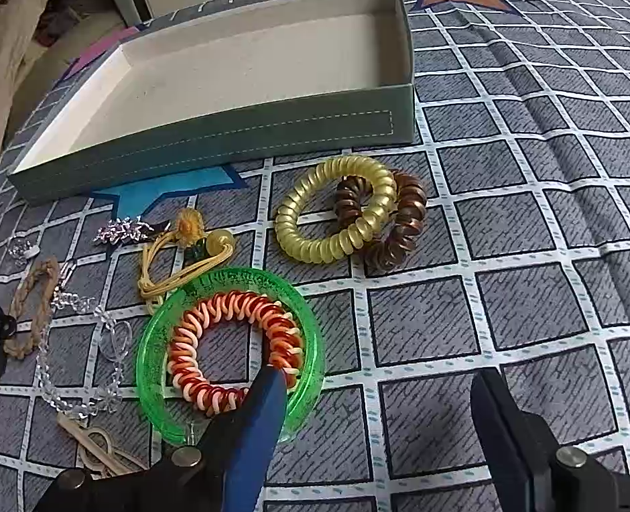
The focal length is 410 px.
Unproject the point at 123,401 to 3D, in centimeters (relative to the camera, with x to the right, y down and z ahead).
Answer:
(-8.4, 6.0, 15.6)

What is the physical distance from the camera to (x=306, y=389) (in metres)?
0.13

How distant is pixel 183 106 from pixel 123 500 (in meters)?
0.28

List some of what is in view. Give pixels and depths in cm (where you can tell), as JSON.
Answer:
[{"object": "translucent yellow spiral hair tie", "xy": [335, 209]}, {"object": "sunflower charm", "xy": [187, 246], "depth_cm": 19.2}, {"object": "orange-and-white spiral hair tie", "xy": [234, 353]}, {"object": "brown spiral hair tie", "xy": [401, 222]}]

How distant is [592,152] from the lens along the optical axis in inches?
6.98

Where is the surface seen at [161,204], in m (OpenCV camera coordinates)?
(-0.088, -0.030, 0.224)

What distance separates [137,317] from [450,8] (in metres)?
0.35

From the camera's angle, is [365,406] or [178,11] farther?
[178,11]

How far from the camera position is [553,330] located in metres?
0.13

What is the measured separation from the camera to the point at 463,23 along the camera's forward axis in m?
0.29

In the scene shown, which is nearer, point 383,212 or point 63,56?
point 383,212

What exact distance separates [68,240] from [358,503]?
22.5 cm

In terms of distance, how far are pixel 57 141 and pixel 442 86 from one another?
0.31m

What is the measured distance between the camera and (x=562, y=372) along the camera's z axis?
122mm

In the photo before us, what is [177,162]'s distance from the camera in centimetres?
23.0

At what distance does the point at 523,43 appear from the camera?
260 mm

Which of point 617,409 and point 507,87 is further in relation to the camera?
point 507,87

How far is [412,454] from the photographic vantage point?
0.12 m
